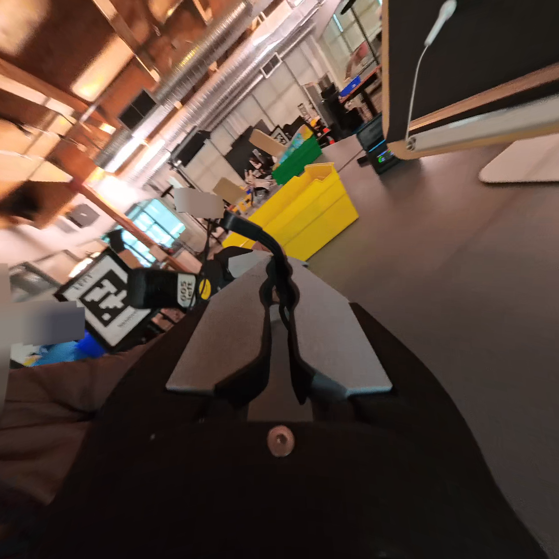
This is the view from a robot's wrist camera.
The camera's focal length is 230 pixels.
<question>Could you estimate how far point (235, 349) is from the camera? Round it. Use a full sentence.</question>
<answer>The camera's distance to point (235, 349) comes out to 7 centimeters.</answer>
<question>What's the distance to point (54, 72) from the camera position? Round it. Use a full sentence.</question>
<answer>The picture puts point (54, 72) at a depth of 304 centimeters.</answer>
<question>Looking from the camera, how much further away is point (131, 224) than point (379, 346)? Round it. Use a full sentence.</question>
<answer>Measured from the camera, point (131, 224) sits behind point (379, 346) by 481 centimeters.</answer>
